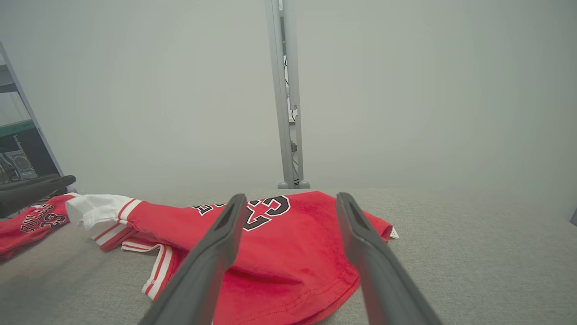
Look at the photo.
Input: Which has the lower depth value, the spot at pixel 278,263 or the spot at pixel 79,206?
1. the spot at pixel 278,263 2. the spot at pixel 79,206
Output: 1. the spot at pixel 278,263
Input: Looking at this photo, what's the depth of the spot at pixel 236,284?
1. 18.0 inches 2. 4.5 inches 3. 36.1 inches 4. 9.0 inches
Output: 4. 9.0 inches
Input: Which has the larger depth value, the spot at pixel 427,82 or the spot at pixel 85,277?
1. the spot at pixel 85,277 2. the spot at pixel 427,82
Output: 2. the spot at pixel 427,82
Input: Check: the spot at pixel 331,174 nearer than 70 inches to camera?
1. No 2. Yes
Output: 2. Yes
Input: Tell me the distance from the viewpoint to the spot at pixel 425,146.
1. 123.3 inches 2. 57.5 inches 3. 12.5 inches 4. 26.8 inches
Output: 4. 26.8 inches
